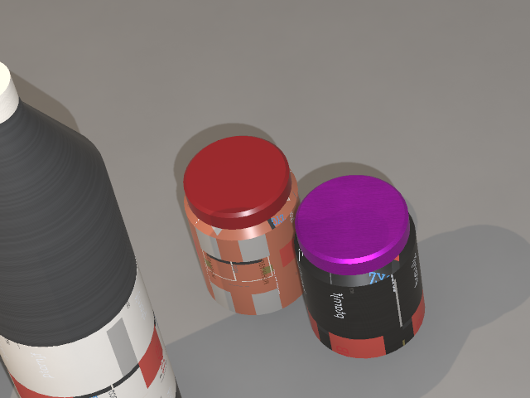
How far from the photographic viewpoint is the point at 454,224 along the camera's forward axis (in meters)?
1.116

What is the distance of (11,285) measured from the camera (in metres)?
0.866

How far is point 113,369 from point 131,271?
0.190 ft

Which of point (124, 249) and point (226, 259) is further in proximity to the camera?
point (226, 259)

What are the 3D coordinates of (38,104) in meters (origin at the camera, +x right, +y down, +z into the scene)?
(-0.163, -0.067, 1.239)

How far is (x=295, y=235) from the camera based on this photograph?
3.368ft

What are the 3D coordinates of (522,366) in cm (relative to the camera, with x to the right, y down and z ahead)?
(15.5, 10.1, 104.0)

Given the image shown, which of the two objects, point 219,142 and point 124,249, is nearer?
point 124,249

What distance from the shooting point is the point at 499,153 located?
114.8 centimetres

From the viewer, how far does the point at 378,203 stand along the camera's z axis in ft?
3.305

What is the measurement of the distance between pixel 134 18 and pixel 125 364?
408 mm

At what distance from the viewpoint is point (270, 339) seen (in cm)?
107.9

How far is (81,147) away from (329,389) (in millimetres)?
266

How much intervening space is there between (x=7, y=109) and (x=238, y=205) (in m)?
0.233

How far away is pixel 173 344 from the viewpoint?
1088 millimetres

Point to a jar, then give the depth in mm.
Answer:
(244, 223), 1020 mm

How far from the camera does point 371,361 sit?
1.058 meters

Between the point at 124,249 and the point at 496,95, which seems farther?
the point at 496,95
